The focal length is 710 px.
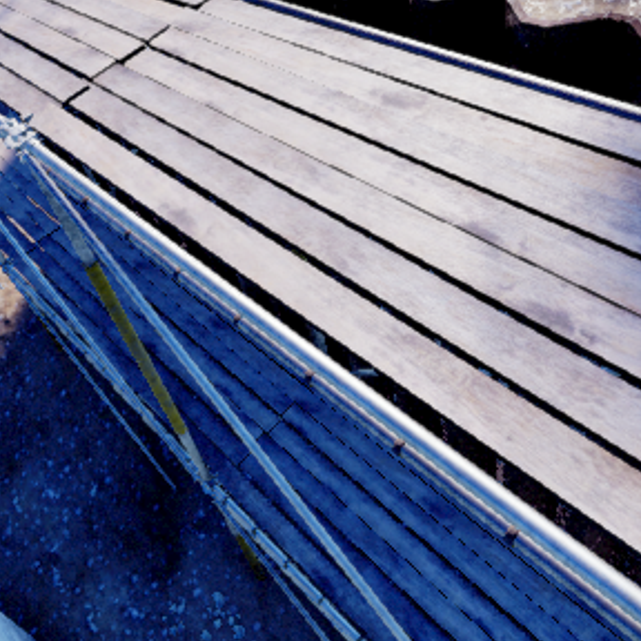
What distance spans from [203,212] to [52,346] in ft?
26.2

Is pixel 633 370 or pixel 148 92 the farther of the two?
pixel 148 92

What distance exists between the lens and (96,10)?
3.84 meters

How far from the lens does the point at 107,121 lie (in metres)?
3.17

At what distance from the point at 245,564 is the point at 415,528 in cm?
294

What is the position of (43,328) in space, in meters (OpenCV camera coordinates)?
(-4.08, 0.13, 10.11)

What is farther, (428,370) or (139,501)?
(139,501)

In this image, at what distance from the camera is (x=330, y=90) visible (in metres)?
3.05

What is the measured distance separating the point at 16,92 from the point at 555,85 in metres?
2.61

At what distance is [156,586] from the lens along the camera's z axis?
8.70 metres

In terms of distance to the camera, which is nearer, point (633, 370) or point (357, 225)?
point (633, 370)

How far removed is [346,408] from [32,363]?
8.79m

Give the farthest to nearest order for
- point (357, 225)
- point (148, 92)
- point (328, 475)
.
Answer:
point (328, 475) > point (148, 92) > point (357, 225)

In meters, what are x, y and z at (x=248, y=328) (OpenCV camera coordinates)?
(-0.27, 0.02, 2.57)

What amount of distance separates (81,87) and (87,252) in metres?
1.05

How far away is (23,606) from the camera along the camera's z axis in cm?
890

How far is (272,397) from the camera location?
688cm

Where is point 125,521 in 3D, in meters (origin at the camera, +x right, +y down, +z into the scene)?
(-2.50, 2.46, 9.25)

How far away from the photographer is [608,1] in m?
2.95

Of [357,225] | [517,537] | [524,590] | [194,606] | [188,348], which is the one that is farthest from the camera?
[194,606]

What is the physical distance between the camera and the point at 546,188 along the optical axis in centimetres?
255

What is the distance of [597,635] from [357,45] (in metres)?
4.33

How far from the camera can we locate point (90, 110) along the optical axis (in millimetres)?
3250
